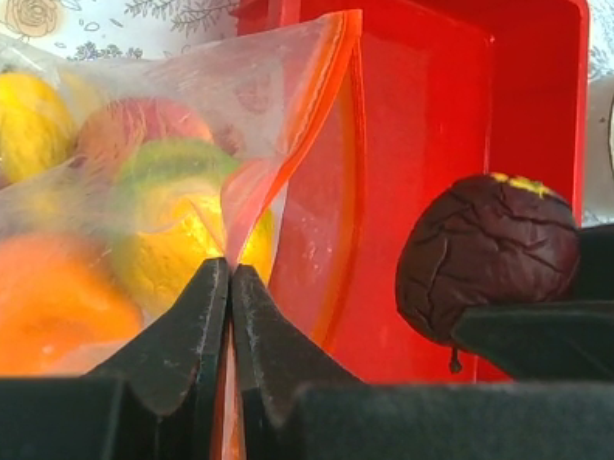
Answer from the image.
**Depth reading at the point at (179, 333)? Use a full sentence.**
The point at (179, 333) lies at roughly 9.5 centimeters from the camera.

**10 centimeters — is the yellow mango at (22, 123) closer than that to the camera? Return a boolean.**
false

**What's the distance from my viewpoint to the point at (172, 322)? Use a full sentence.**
From the viewpoint of this photo, the point at (172, 322) is 10.0 centimeters away.

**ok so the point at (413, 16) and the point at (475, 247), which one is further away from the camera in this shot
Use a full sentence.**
For the point at (413, 16) versus the point at (475, 247), the deeper object is the point at (413, 16).

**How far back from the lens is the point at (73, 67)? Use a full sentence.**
By my estimate, the point at (73, 67) is 31.1 centimeters from the camera.

